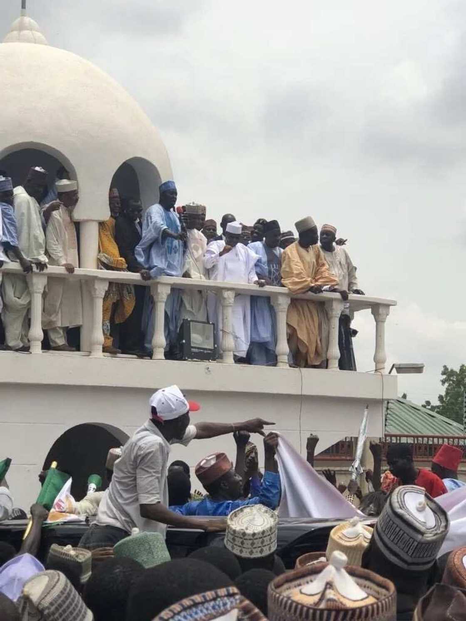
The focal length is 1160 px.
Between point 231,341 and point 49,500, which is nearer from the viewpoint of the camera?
point 49,500

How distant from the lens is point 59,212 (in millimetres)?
11977

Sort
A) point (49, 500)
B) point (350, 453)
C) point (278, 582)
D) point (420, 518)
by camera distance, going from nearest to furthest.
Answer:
point (278, 582), point (420, 518), point (49, 500), point (350, 453)

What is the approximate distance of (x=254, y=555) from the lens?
4707mm

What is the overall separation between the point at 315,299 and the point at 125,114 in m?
2.97

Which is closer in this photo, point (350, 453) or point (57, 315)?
point (57, 315)

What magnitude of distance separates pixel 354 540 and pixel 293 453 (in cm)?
301

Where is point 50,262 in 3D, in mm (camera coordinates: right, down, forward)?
(-1841, -487, 11719)

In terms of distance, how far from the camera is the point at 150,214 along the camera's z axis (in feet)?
40.1

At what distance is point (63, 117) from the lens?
1240cm

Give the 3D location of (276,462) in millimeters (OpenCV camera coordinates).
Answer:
(280, 979, 7484)

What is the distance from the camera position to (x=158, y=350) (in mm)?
11844

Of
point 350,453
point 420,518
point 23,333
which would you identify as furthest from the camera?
point 350,453

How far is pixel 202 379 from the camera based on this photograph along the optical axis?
11836 millimetres

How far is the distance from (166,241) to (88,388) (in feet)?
5.75

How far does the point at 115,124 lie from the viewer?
1277 cm

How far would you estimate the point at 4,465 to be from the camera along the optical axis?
26.6 feet

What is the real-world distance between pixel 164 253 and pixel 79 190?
4.01ft

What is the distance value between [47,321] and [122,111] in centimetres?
277

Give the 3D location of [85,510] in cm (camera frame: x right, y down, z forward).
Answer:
(-94, 128, 742)

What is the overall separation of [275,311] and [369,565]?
320 inches

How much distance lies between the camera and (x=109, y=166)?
12578 millimetres

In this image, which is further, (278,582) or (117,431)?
(117,431)
